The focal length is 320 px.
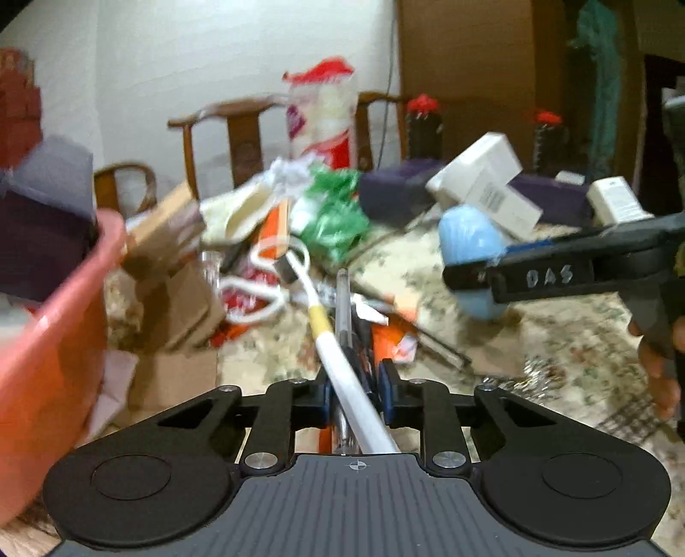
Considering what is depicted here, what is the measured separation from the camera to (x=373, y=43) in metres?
1.163

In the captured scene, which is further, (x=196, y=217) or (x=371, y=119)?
(x=371, y=119)

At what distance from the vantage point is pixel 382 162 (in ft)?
4.692

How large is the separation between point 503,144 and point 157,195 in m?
1.365

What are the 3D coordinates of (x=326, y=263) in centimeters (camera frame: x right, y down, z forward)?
(-2.7, -2.2, 29.3)

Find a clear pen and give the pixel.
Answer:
[344,309]

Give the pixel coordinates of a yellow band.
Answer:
(320,323)

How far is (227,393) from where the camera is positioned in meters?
0.090

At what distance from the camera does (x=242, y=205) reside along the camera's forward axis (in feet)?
0.957

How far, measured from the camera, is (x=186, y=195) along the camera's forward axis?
0.759 ft

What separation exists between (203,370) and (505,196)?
1.075ft

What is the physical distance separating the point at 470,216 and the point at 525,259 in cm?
8.3

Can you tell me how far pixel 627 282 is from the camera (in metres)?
0.089

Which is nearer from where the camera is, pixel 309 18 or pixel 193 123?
pixel 193 123

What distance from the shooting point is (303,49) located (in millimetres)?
1073

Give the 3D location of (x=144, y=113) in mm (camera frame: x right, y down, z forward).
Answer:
(-890, -733, 980)

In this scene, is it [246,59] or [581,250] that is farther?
[246,59]

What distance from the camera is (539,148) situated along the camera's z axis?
57.6 cm

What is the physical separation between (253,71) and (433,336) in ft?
4.357
